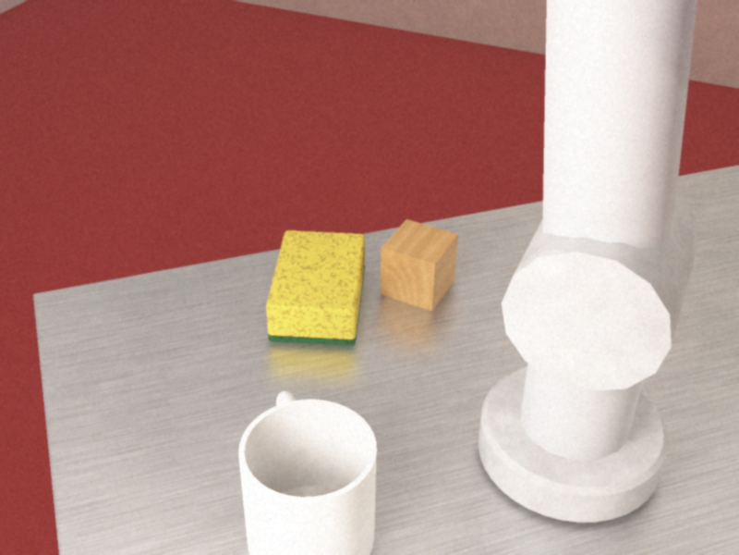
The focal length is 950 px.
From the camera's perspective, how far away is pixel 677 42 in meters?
0.487

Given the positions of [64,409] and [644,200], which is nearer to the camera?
[644,200]

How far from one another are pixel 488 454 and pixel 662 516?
0.127 m

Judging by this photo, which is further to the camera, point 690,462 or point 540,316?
point 690,462

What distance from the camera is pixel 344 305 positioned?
0.781 meters

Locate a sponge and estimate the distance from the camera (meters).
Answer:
(317, 289), 0.798 meters

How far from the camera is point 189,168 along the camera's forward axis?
2658 millimetres

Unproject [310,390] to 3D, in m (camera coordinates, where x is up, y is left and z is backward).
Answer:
(-0.090, 0.047, -0.755)

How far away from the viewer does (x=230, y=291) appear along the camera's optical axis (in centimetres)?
85.7

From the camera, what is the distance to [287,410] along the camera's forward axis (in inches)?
24.51

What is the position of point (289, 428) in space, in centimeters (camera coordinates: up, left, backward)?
(-10.1, 5.3, -63.3)

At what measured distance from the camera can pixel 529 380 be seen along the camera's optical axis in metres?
0.652

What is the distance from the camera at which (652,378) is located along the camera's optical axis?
77.1 centimetres

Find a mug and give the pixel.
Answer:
[308, 467]

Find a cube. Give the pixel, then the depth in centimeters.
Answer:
[418,264], 81.6 centimeters

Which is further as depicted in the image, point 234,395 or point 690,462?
point 234,395

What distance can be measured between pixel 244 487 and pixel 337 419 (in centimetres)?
7.8

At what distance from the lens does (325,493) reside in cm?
66.6

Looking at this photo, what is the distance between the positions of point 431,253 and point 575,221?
0.279 metres

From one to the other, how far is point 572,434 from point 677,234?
15.3cm
